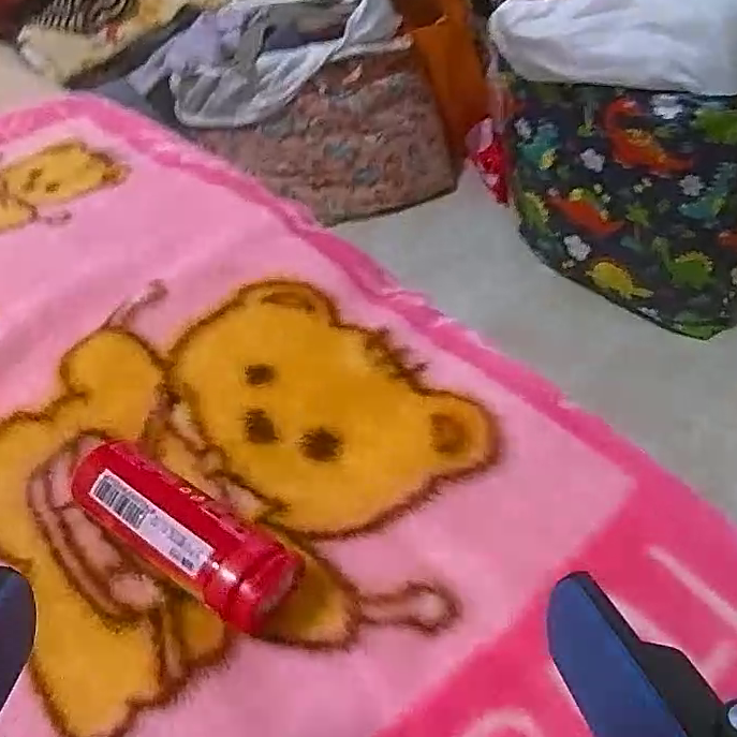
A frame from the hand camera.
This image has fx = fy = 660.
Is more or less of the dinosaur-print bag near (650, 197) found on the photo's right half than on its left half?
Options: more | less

more

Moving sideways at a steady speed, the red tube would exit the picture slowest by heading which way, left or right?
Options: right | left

right

